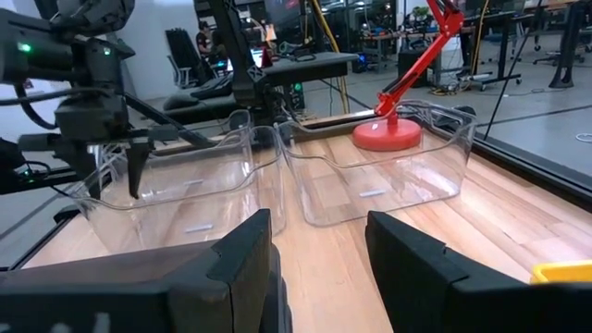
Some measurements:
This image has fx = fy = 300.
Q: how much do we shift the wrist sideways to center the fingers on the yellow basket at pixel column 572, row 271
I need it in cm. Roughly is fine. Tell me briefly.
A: Something like 17 centimetres to the right.
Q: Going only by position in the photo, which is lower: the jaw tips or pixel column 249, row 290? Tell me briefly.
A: In the photo, pixel column 249, row 290 appears lower than the jaw tips.
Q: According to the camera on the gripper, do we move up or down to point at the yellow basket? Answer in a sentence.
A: Move down in the image.
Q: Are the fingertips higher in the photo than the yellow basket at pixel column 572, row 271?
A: Yes.
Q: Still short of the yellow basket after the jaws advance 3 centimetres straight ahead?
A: yes
